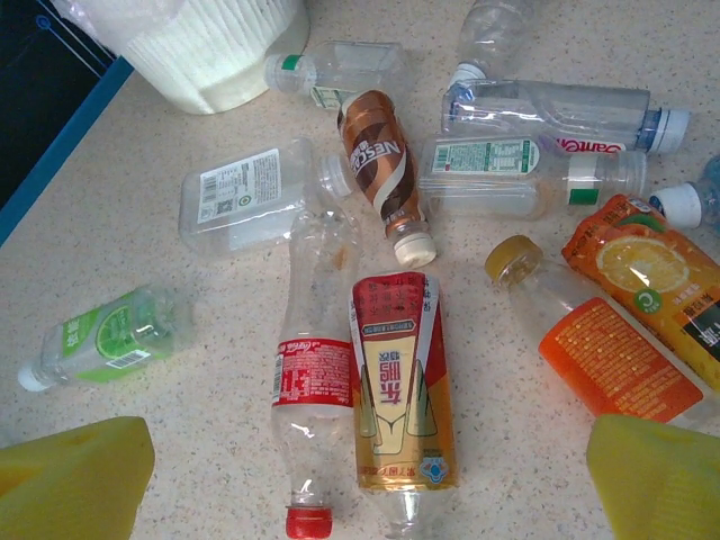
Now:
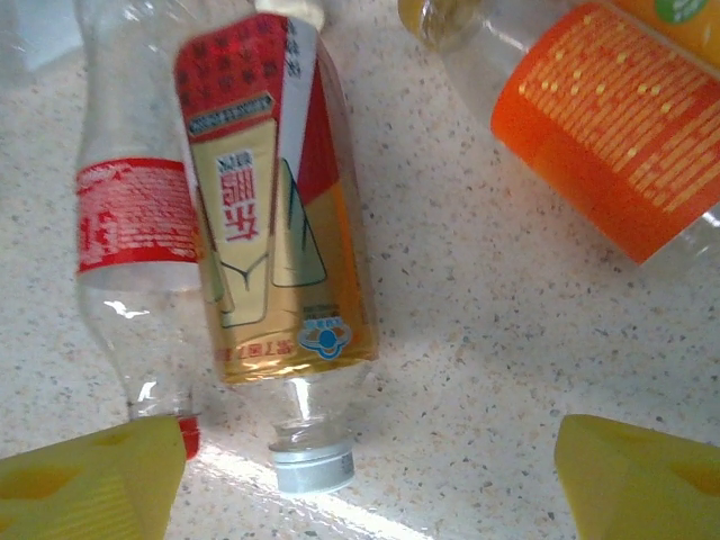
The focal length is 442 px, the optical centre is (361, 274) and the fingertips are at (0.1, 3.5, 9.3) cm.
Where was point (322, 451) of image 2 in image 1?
out of view
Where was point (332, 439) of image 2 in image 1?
[424, 536]
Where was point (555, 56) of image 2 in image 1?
[576, 326]
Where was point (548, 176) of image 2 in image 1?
[571, 386]
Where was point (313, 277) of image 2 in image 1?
[429, 431]
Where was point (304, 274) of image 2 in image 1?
[425, 429]
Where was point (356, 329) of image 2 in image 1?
[451, 466]
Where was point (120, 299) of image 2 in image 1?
[303, 425]
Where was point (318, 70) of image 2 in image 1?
[439, 306]
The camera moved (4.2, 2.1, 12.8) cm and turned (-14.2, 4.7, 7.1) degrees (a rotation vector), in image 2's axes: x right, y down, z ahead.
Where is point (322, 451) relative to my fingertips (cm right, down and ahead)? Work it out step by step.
In image 1: out of view, so can't triangulate
Depth by eye ≈ 15.7 cm
Right of the camera = (x - centre x) × depth / focal length = (322 - 361) × 15.7 / 442 = -1.4 cm
Down from the camera = (y - centre y) × depth / focal length = (451 - 274) × 15.7 / 442 = 6.3 cm
Offset = (right, down, depth) - fingertips = (-1.4, 6.3, 15.7) - (0.1, 3.5, 9.3) = (-1.5, 2.8, 6.4) cm
If I closed now, would that point be between the fingertips? no
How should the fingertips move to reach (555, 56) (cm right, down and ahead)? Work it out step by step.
In image 1: (576, 326)
Lens distortion: small
Corrected for the turn = (576, 326) rotated by (14.2, -4.7, -7.1) degrees = (532, 192)
Shift in y = 192 - 56 = 136 px
Pixels from centre = 192 - 274 = -82 px
Depth = (focal length × move down - pixels from centre × move ahead) / shift = (442 × 2.1 - (-82) × 12.8) / 136 = (928.2 - (-1049.6)) / 136 = 1977.8 / 136 = 14.5 cm
Right of the camera = (x - centre x) × depth / focal length = (555 - 361) × 14.5 / 442 = 6.4 cm
Down from the camera = (y - centre y) × depth / focal length = (56 - 274) × 14.5 / 442 = -7.2 cm
Offset = (right, down, depth) - fingertips = (6.4, -7.2, 14.5) - (0.1, 3.5, 9.3) = (6.3, -10.7, 5.2) cm
If I closed now, would that point be between the fingertips? no
